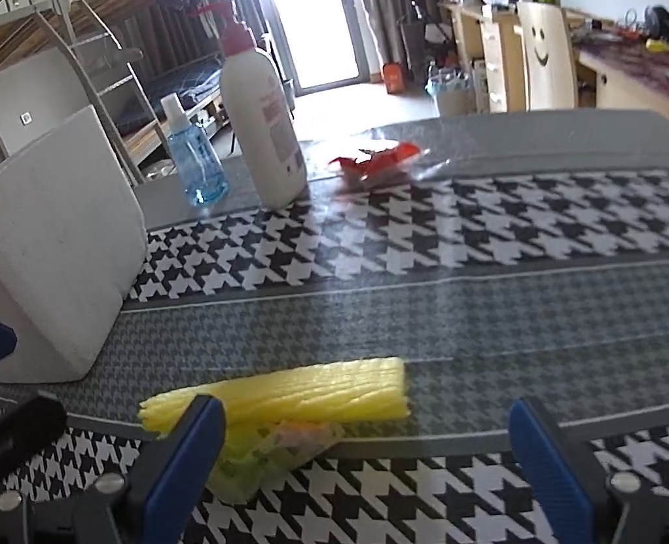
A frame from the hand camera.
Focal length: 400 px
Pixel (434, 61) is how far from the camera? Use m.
Pixel (434, 61) sits about 2.66 m away.

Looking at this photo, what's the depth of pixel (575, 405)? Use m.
Approximately 0.16 m.

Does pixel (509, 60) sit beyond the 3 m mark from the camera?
No.

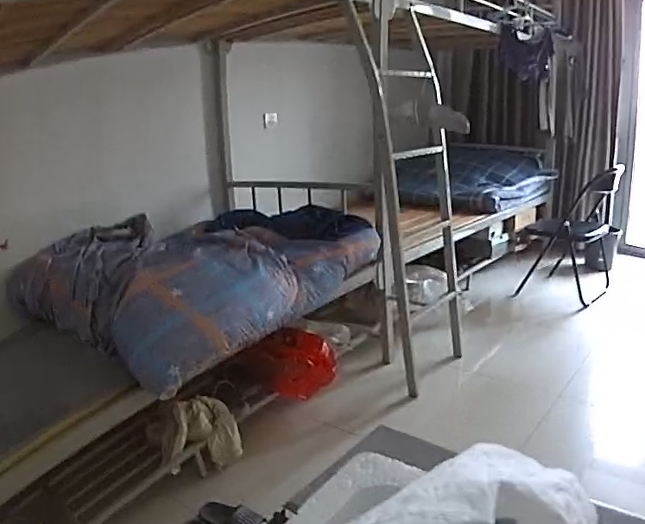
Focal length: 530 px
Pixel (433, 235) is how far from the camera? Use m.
Pixel (433, 235) sits about 2.36 m away.

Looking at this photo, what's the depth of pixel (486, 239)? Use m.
Approximately 3.03 m.

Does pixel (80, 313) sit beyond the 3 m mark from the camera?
No.

